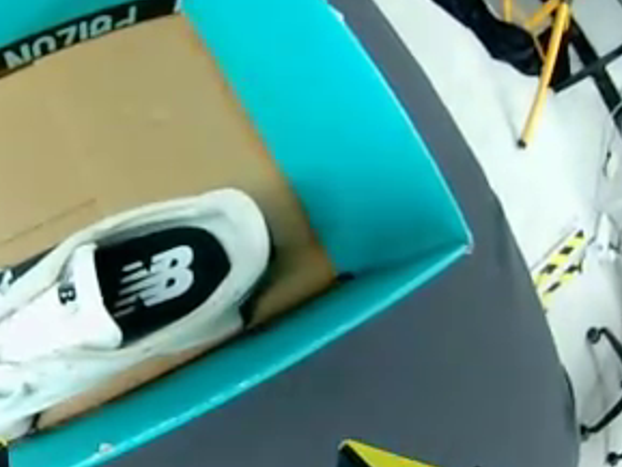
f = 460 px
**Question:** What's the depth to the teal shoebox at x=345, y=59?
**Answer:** 24.5 centimetres

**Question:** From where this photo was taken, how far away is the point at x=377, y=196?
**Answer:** 27.8 centimetres

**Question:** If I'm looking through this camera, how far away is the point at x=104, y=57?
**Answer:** 33.2 centimetres

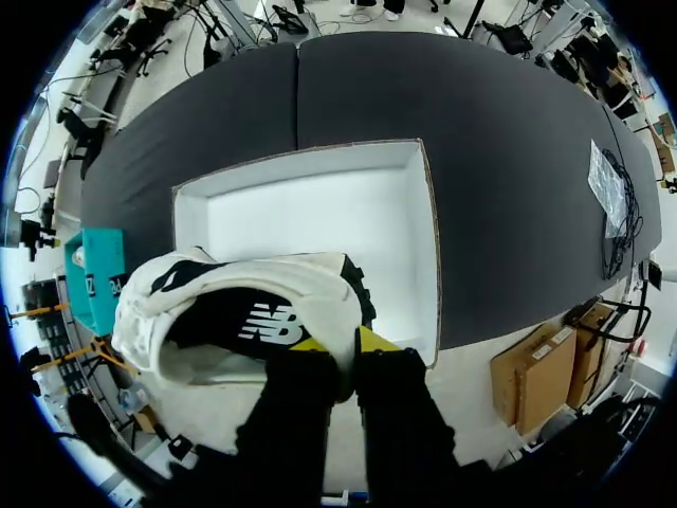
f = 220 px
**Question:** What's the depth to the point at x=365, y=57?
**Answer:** 33.7 centimetres

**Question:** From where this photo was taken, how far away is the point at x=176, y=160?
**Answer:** 38.0 centimetres

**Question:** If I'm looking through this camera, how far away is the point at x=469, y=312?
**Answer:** 34.2 centimetres

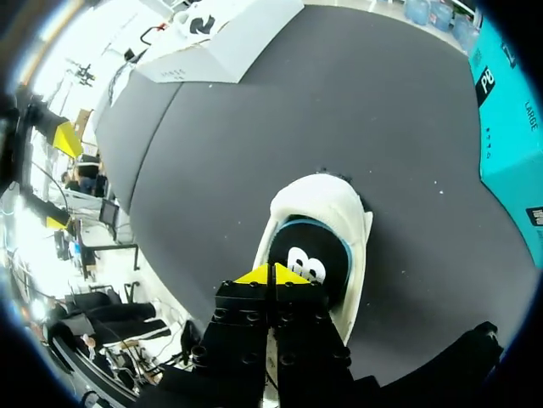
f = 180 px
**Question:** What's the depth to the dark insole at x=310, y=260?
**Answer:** 10.2 centimetres

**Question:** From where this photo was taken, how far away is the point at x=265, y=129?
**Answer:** 22.3 centimetres

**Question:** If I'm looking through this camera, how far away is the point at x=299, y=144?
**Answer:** 20.5 centimetres

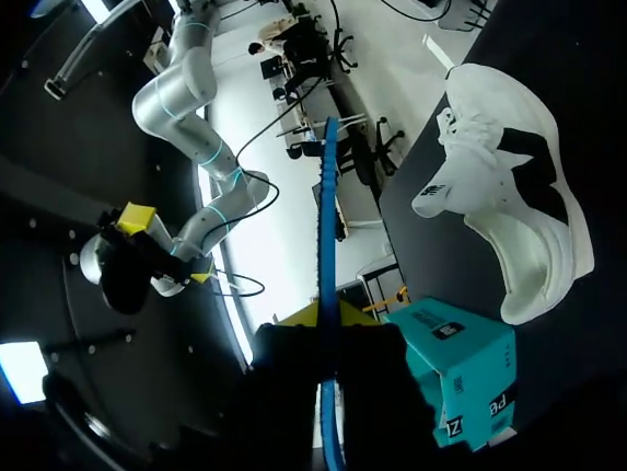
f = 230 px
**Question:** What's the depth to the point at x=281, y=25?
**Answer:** 232.4 centimetres

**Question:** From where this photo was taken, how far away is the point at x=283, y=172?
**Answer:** 326.5 centimetres

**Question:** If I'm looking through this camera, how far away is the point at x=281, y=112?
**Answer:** 335.6 centimetres

